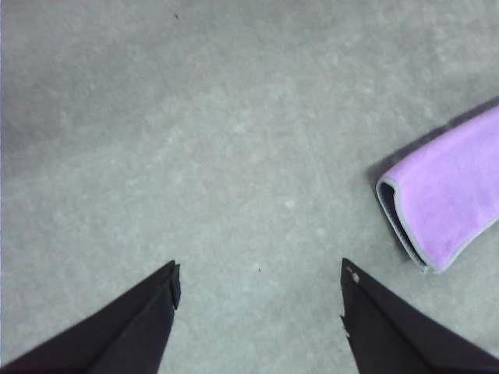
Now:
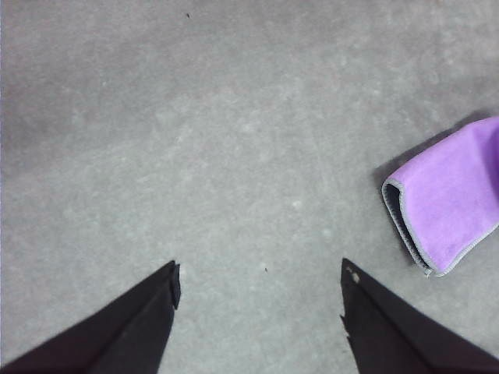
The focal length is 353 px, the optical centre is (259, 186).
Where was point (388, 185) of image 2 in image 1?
[382, 184]
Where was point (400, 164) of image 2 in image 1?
[394, 162]
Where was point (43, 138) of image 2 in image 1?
[31, 142]
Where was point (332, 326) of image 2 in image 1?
[327, 326]
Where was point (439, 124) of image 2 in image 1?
[432, 121]
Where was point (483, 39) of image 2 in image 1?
[476, 34]
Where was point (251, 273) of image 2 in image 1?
[244, 274]
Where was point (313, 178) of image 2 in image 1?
[305, 178]
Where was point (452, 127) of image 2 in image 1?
[446, 124]
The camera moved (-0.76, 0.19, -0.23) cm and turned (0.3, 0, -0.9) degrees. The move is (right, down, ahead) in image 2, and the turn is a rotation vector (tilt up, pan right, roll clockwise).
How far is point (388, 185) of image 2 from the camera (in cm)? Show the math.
Match in image 1: (382, 184)
Lens distortion: small
Corrected for the turn = (382, 184) rotated by (-0.3, 0, 0.9) degrees = (382, 188)
Parallax in x = 382 - 388 = -6 px, too small to triangulate
Depth ≈ 37.3 cm
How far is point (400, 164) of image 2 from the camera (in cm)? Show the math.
Match in image 1: (394, 162)
Lens distortion: small
Corrected for the turn = (394, 162) rotated by (-0.3, 0, 0.9) degrees = (394, 166)
Parallax in x = 394 - 400 = -6 px, too small to triangulate
Depth ≈ 38.6 cm
